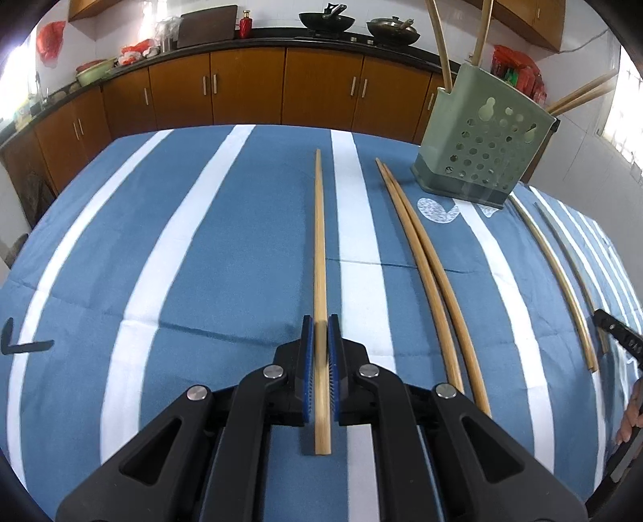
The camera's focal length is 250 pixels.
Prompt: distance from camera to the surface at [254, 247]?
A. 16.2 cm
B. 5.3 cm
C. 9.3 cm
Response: A

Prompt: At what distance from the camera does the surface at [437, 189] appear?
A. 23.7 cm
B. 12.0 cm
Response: A

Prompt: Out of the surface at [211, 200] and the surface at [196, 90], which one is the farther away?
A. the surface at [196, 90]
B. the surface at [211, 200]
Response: A

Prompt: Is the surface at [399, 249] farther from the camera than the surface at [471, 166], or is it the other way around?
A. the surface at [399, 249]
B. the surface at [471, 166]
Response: B

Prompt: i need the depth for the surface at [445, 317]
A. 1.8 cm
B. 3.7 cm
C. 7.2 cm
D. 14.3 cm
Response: D

